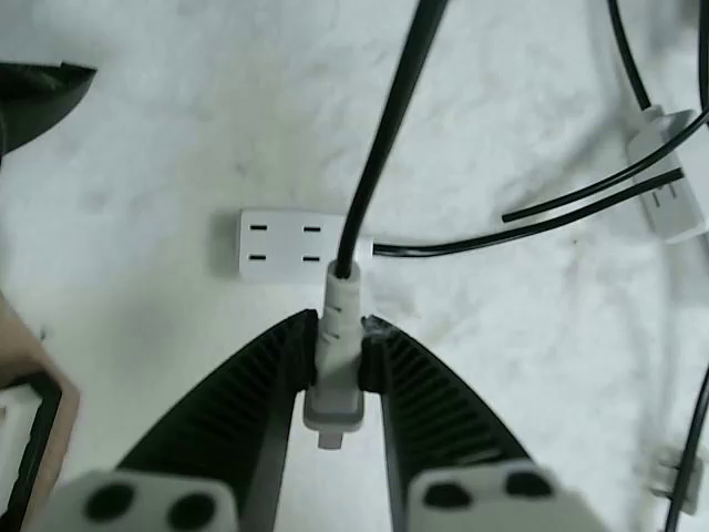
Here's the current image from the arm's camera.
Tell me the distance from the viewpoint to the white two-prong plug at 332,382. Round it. 13 cm.
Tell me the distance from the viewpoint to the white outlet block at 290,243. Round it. 22 cm.
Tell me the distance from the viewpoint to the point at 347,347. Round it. 13 cm.
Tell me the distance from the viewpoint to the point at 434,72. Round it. 23 cm.
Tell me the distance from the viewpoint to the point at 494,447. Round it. 9 cm.
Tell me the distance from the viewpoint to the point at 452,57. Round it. 23 cm.
